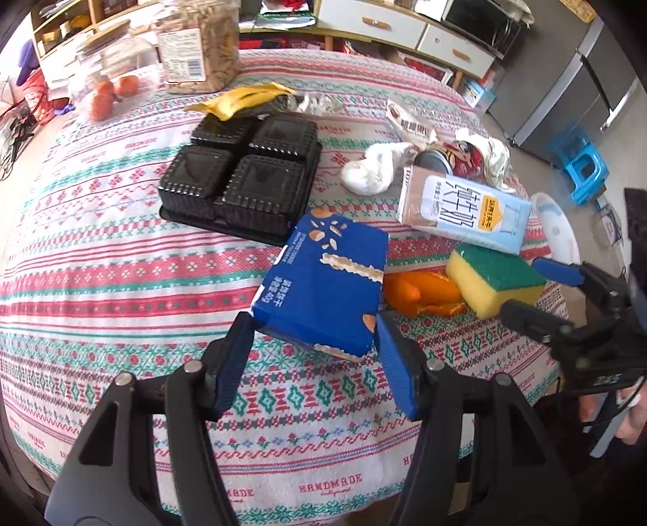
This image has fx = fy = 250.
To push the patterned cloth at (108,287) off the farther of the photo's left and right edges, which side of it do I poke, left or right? Left
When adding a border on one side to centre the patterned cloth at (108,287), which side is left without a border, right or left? Right
